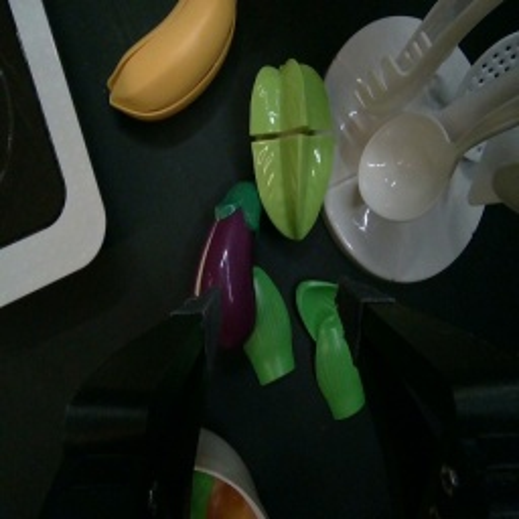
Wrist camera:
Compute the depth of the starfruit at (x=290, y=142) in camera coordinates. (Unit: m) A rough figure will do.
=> 0.18 metres
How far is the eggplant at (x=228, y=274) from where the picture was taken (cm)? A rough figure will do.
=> 18 centimetres
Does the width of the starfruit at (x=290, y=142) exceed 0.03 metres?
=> Yes
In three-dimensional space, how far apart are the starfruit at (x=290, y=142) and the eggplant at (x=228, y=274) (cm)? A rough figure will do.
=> 6 centimetres
